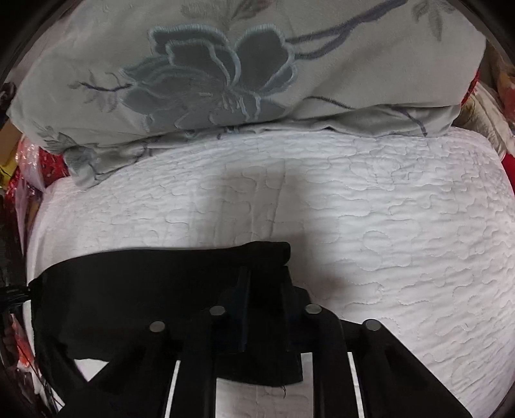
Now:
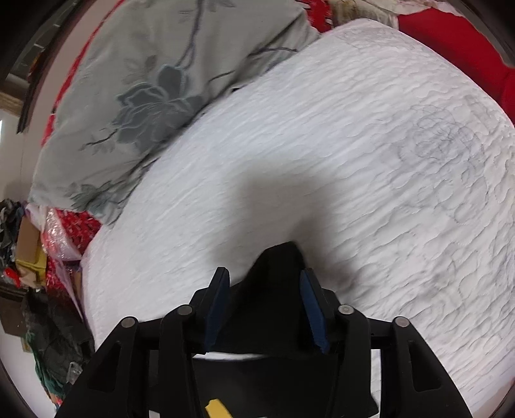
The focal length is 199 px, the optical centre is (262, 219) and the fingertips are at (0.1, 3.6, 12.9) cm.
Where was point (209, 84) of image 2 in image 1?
[306, 100]
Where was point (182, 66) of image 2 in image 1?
[297, 49]
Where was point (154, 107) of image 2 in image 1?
[205, 83]
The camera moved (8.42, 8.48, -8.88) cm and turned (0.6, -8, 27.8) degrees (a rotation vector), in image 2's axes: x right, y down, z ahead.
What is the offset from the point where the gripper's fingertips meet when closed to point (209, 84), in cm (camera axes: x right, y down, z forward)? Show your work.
Same point in image 1: (306, 100)
Lens distortion: too large to triangulate
Depth by eye ≈ 23.2 cm
Right of the camera ≈ -7.6 cm
Down from the camera ≈ -19.6 cm
Offset = (right, down, depth) - fingertips = (-7.6, -19.6, 23.2) - (0.1, 3.6, 12.9) = (-7.7, -23.2, 10.3) cm
If I closed now, would that point be between the fingertips? no
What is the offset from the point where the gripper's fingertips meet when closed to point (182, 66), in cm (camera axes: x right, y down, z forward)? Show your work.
Same point in image 1: (297, 49)
Lens distortion: too large to triangulate
Depth by eye ≈ 18.5 cm
Right of the camera ≈ -10.4 cm
Down from the camera ≈ -19.9 cm
Offset = (right, down, depth) - fingertips = (-10.4, -19.9, 18.5) - (0.1, 3.6, 12.9) = (-10.5, -23.5, 5.6) cm
If I closed now, would that point be between the fingertips? no
